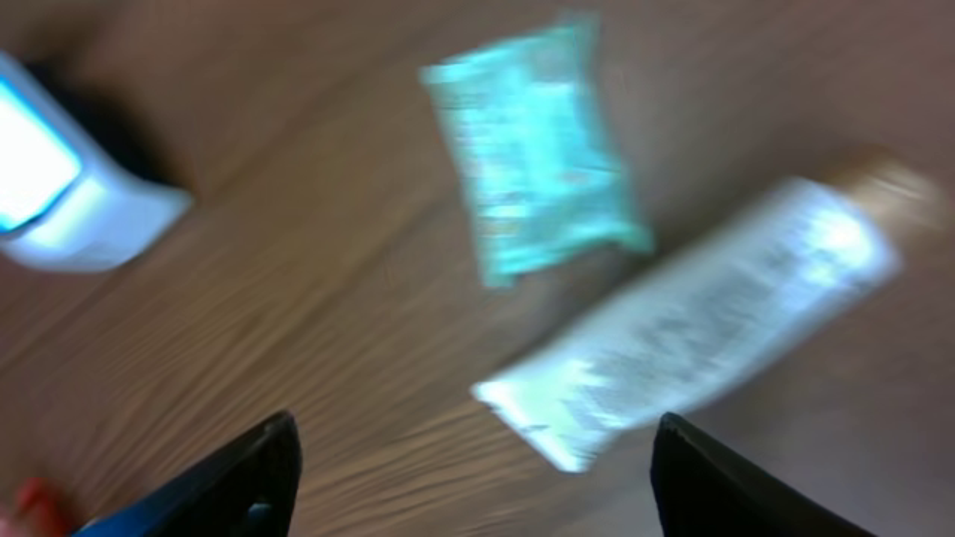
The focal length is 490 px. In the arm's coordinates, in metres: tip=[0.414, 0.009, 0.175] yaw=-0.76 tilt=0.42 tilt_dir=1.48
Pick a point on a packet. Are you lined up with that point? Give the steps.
Packet: pixel (548, 199)
Going straight down, the gripper lands at: (561, 294)
Offset right in the image: about -0.009 m
Offset up in the image: about 0.053 m
Image right, in the arm's axes = (cos(yaw), sin(yaw)) = (cos(-0.76), sin(-0.76)) = (0.725, -0.689)
Image up, in the arm's axes = (-sin(yaw), cos(yaw)) = (0.689, 0.725)
Move = offset right * image right + offset up * image up = -0.009 * (0.725, -0.689) + 0.053 * (0.689, 0.725) = (0.030, 0.045) m
Target = tip + move = (0.414, 0.009) + (0.030, 0.045) = (0.444, 0.054) m
Distance to move = sqrt(0.030^2 + 0.045^2) = 0.054 m
Lined up (within 0.02 m)? 0.054 >= 0.02, so no
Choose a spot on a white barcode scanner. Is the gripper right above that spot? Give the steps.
White barcode scanner: pixel (84, 215)
Going straight down, the gripper lands at: (561, 294)
Offset right in the image: about -0.304 m
Offset up in the image: about 0.042 m
Image right, in the arm's axes = (cos(yaw), sin(yaw)) = (cos(-0.76), sin(-0.76)) = (0.725, -0.689)
Image up, in the arm's axes = (-sin(yaw), cos(yaw)) = (0.689, 0.725)
Move = offset right * image right + offset up * image up = -0.304 * (0.725, -0.689) + 0.042 * (0.689, 0.725) = (-0.191, 0.240) m
Target = tip + move = (0.414, 0.009) + (-0.191, 0.240) = (0.223, 0.249) m
Distance to move = sqrt((-0.191)^2 + 0.240^2) = 0.307 m
Lined up (within 0.02 m)? 0.307 >= 0.02, so no
